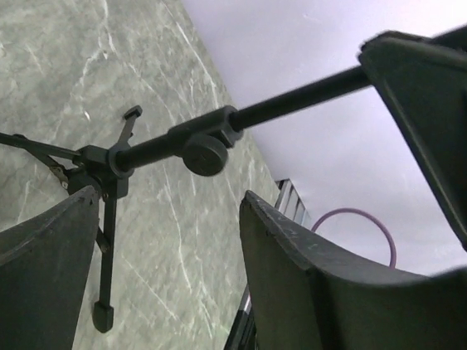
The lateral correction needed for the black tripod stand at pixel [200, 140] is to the right.
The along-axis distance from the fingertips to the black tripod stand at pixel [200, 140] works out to 0.031 m.
